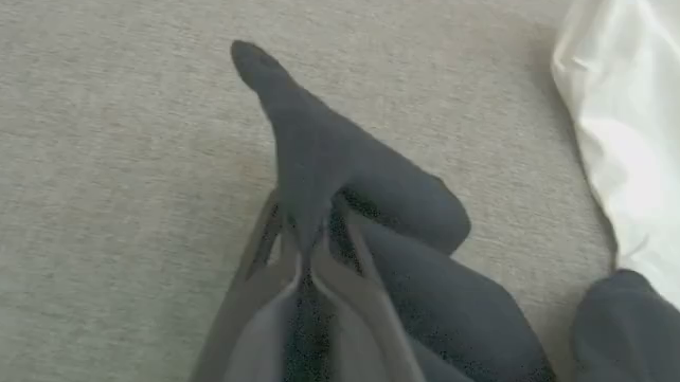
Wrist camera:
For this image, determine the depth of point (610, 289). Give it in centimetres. 20.6cm.
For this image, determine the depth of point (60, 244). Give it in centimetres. 16.6cm.
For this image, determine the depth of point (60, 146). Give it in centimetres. 18.7cm.
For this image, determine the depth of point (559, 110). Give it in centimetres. 26.3cm.
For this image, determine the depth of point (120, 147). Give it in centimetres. 19.2cm.
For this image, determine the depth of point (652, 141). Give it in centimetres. 24.4cm.
